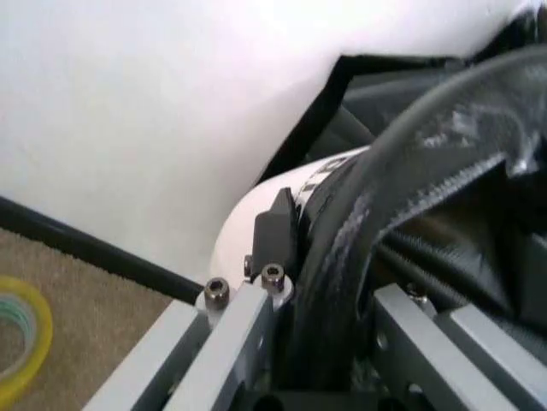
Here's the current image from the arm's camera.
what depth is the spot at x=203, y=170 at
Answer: ~40.7 centimeters
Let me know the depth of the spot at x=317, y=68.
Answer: ~33.8 centimeters
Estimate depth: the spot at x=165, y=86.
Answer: ~33.4 centimeters
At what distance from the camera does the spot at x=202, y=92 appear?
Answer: ~34.1 centimeters
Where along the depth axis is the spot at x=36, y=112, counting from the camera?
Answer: ~33.9 centimeters
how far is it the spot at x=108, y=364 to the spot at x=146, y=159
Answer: ~26.3 centimeters
